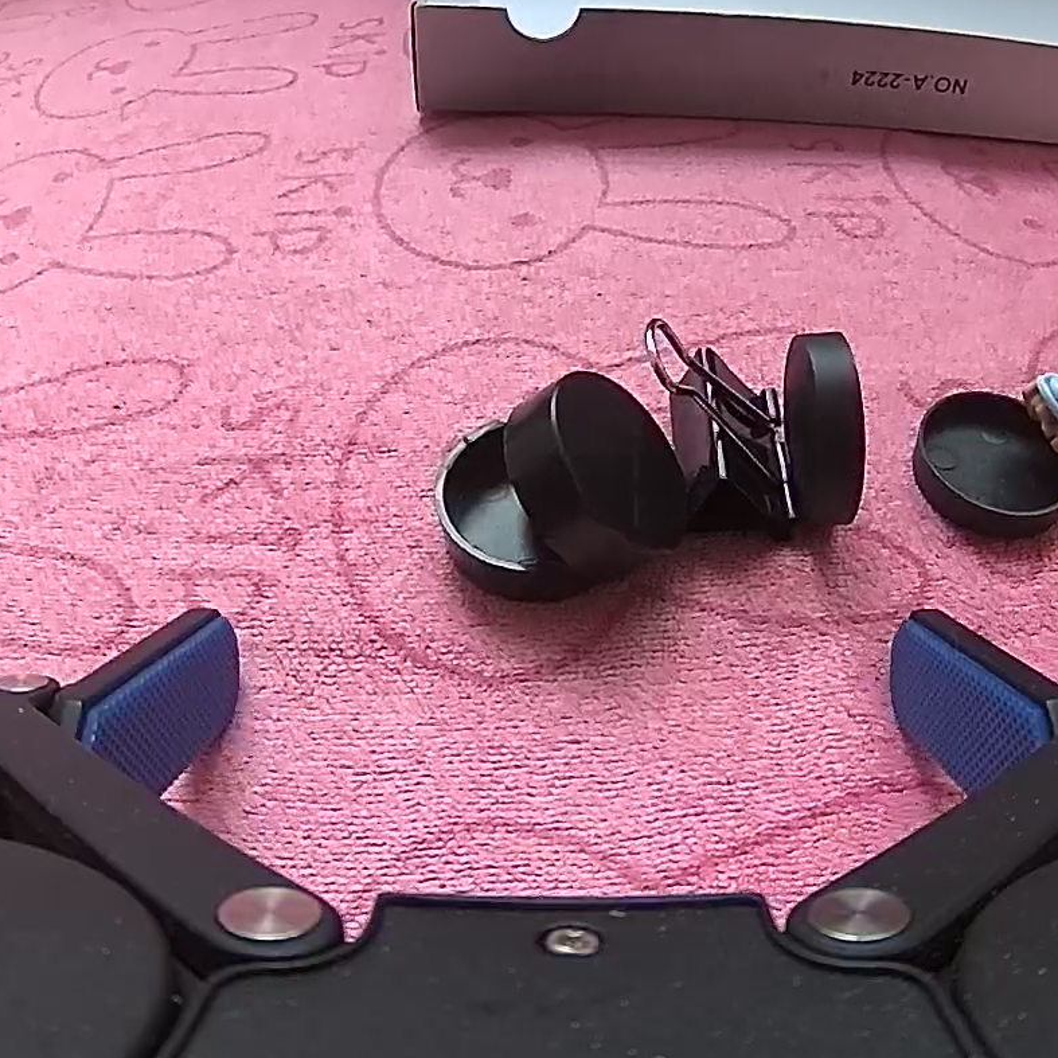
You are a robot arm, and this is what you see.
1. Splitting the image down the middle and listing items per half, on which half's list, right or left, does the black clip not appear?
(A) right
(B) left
(B)
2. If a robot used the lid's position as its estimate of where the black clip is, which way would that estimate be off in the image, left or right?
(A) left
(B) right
(A)
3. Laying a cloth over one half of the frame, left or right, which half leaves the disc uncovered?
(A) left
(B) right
(A)
